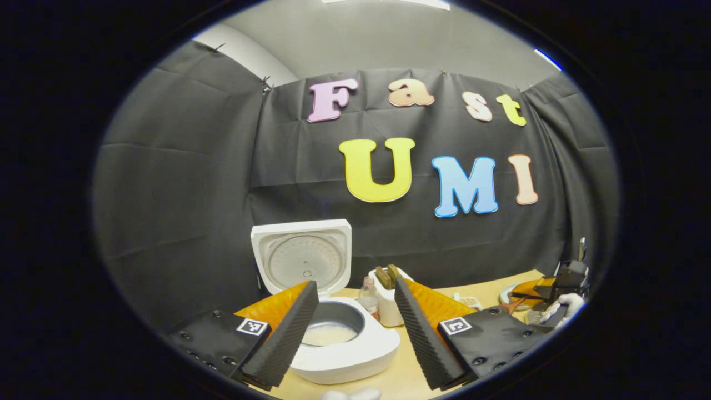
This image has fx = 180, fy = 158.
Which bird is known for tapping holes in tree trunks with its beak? The woodpecker
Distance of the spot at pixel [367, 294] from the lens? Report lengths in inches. The camera is 19.2 inches from the spot at pixel [367, 294].
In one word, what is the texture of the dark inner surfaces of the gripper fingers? Ridged
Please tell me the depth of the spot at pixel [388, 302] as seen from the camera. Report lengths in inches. Depth: 18.1 inches.
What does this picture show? A fisheye view shows two gripper fingers in front of an open white rice cooker on a table, with colourful letters on a black curtain behind.
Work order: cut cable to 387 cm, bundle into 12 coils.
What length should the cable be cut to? 387 cm
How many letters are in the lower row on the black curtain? There are three letters in the lower row.
